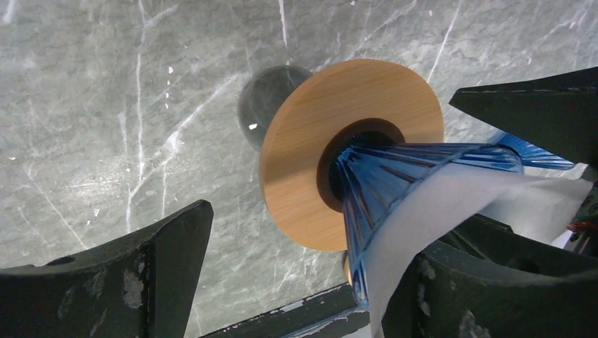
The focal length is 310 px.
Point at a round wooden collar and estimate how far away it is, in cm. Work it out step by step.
Pixel: (296, 155)
Edges: (273, 220), (410, 70)
Apparent size = √((410 - 273)² + (220 - 70)²) = 203 px
Physical size ≈ 11.1 cm
Depth = focal length · physical size / apparent size = 310 · 11.1 / 203 = 17.0 cm
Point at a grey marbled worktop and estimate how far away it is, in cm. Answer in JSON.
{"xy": [105, 105], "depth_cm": 24.1}
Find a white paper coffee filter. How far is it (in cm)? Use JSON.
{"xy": [458, 204], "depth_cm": 9.2}
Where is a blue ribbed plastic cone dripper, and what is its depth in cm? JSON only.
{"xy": [381, 176], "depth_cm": 13.1}
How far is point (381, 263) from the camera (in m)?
0.098
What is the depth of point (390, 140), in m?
0.177
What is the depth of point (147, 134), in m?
0.261
